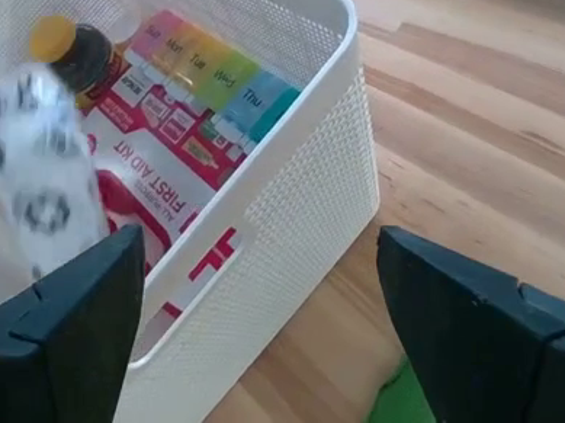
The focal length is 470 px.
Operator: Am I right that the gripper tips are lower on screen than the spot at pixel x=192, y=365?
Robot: no
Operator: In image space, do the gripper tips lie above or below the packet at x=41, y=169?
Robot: below
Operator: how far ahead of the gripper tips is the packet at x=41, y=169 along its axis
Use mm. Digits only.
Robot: 141
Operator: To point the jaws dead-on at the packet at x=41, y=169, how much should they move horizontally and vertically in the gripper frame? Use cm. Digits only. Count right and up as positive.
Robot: (-10.9, -3.7)
